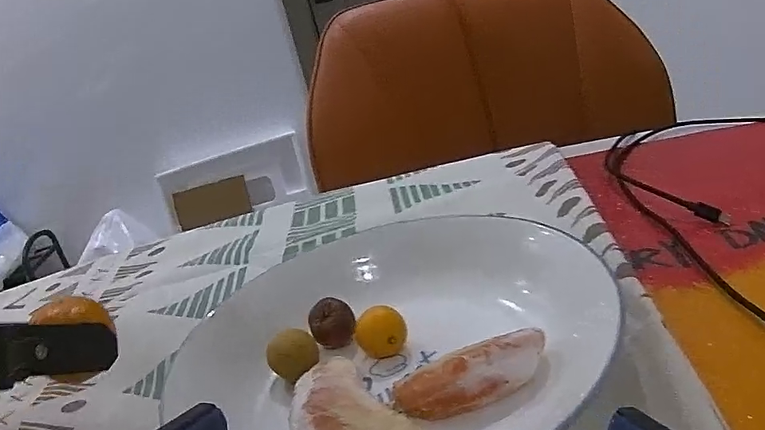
Side to side, the width of the small orange fruit at pixel x=380, y=333 is about 2.5 centimeters.
The distance between the lens and the white round plate is 30.9 centimeters.
